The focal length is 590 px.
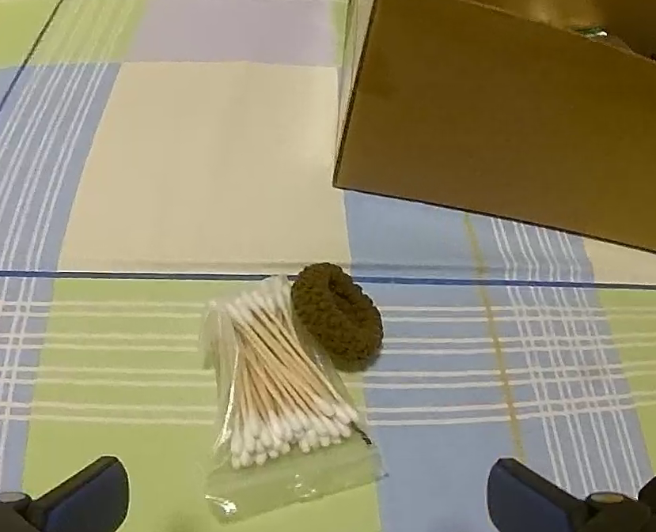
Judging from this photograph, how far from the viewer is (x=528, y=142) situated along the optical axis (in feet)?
0.916

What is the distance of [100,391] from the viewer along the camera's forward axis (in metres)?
0.233

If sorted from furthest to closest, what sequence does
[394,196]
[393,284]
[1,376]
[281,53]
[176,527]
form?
[281,53] → [394,196] → [393,284] → [1,376] → [176,527]

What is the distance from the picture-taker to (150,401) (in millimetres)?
235

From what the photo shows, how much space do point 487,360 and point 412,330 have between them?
0.039 m

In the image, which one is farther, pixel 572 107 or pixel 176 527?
pixel 572 107

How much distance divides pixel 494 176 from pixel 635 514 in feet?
0.782

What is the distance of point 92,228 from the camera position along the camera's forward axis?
28.2cm

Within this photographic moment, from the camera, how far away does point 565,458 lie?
0.816 ft

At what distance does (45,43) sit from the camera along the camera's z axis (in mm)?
366

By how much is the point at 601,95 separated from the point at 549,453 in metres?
0.169

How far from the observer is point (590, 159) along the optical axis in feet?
0.925

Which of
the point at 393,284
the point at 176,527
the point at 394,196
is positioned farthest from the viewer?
the point at 394,196

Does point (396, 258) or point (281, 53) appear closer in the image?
point (396, 258)

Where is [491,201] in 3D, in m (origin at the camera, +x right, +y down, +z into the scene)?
(0.090, -0.037, 0.319)

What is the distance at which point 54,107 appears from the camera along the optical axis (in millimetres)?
328

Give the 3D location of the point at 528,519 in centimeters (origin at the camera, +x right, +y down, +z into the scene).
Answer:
(4.2, 5.1, 10.8)

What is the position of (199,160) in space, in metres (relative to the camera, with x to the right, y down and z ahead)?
(-0.071, -0.059, 0.319)

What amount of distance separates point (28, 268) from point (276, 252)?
124 mm

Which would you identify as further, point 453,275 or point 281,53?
point 281,53

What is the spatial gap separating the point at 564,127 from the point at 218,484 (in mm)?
227

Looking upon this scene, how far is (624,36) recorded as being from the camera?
42.9 centimetres

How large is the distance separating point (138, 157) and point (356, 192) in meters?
0.122
